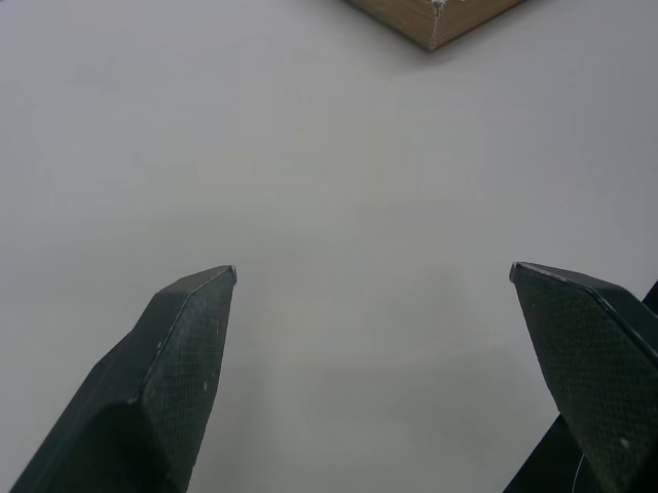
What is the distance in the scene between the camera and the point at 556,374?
0.081 meters

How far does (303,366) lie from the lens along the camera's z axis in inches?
4.36

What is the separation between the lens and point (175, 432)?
63 mm

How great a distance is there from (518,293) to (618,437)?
39 mm

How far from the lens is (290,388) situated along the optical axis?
10.7 centimetres

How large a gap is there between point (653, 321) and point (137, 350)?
3.20 inches

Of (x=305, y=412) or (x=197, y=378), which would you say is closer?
(x=197, y=378)

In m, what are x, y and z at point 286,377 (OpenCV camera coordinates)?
(-0.011, 0.035, 0.109)

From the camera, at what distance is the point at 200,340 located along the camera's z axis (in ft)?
0.249

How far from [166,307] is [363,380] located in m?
0.059

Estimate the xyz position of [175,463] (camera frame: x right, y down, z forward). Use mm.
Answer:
(-24, 34, 63)

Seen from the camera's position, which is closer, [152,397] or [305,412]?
[152,397]

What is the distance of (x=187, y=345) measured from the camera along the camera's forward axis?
6.9cm

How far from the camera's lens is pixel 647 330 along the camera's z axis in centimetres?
6.2

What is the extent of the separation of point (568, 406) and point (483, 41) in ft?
0.606

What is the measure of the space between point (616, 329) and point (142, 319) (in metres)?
0.078

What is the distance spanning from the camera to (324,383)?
0.108 m

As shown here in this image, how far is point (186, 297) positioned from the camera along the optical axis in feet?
0.239

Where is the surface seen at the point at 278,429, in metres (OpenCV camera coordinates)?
(-0.013, 0.045, 0.101)
